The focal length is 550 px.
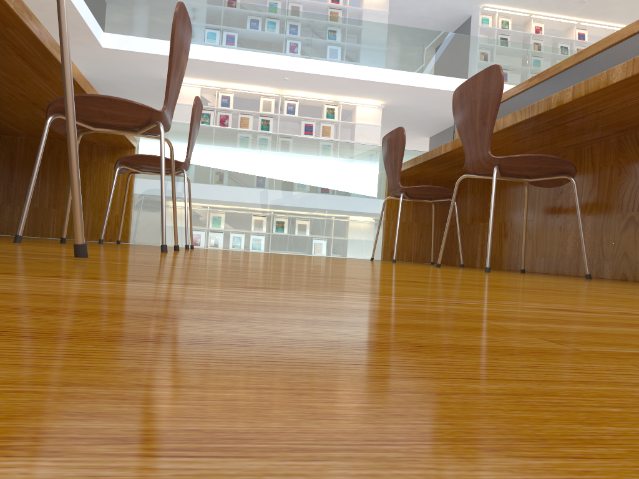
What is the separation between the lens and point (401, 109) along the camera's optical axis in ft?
33.5

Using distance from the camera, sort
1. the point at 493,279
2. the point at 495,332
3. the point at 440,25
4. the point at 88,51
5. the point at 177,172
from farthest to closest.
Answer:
the point at 440,25
the point at 88,51
the point at 177,172
the point at 493,279
the point at 495,332

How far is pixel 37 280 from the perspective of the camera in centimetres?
34

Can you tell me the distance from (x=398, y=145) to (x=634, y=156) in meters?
1.08

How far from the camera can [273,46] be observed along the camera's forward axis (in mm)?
8501

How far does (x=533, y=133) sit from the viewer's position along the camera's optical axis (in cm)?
220

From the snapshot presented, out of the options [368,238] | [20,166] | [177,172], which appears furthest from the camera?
[368,238]

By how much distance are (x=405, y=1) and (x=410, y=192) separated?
860 centimetres

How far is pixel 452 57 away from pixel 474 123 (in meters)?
7.67

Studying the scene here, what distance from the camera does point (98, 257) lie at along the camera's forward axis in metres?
0.78

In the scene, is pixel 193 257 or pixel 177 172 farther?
pixel 177 172

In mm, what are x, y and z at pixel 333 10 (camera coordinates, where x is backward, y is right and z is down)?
(-9809, 249, -4054)

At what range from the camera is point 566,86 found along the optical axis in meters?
2.62

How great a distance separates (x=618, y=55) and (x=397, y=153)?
105cm

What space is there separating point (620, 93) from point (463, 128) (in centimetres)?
54

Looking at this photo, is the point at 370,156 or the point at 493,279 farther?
the point at 370,156

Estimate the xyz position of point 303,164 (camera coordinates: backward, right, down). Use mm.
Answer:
(-3585, -103, -483)

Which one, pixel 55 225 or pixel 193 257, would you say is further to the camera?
pixel 55 225

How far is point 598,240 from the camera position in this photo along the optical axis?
7.38ft

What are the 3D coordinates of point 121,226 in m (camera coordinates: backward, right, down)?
(-2.74, -0.98, -0.07)

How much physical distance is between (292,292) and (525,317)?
0.16m

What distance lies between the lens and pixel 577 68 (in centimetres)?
254

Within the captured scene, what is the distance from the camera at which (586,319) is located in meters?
0.33
